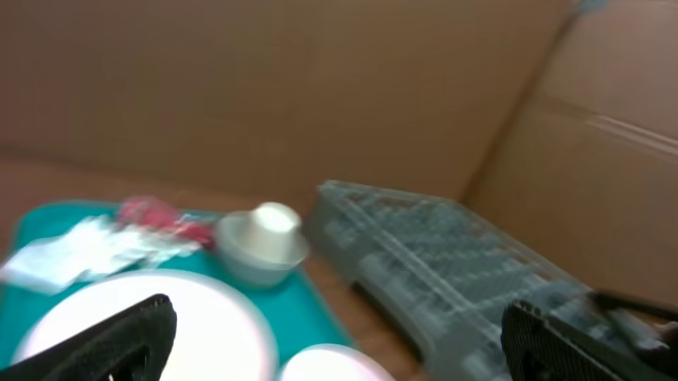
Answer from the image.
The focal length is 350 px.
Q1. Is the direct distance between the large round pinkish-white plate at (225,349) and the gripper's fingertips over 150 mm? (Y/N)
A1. Y

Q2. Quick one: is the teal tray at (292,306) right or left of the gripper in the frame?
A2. left

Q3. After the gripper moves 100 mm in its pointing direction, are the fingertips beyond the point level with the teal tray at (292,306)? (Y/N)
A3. N

